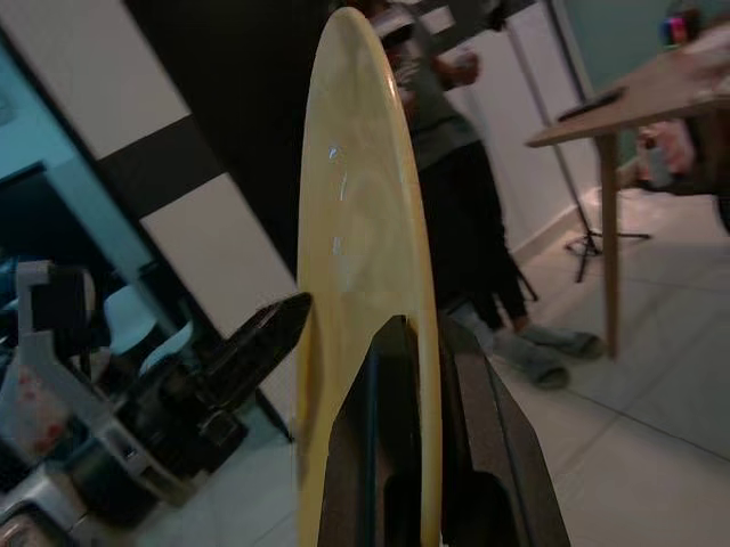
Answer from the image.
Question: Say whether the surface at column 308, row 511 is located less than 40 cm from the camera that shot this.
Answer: yes

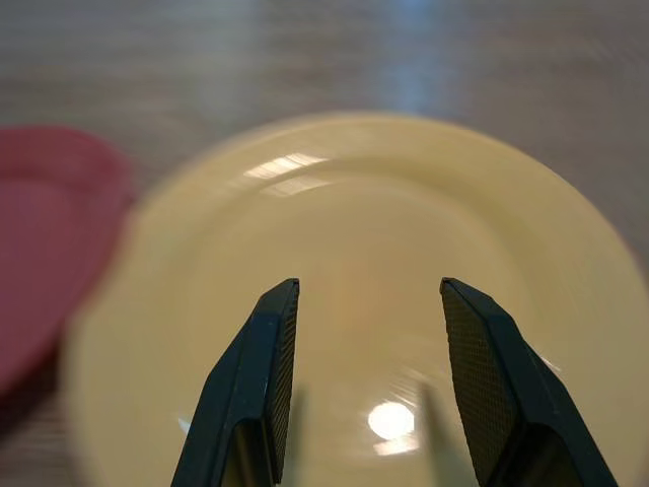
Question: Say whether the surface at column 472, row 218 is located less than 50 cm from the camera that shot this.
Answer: yes

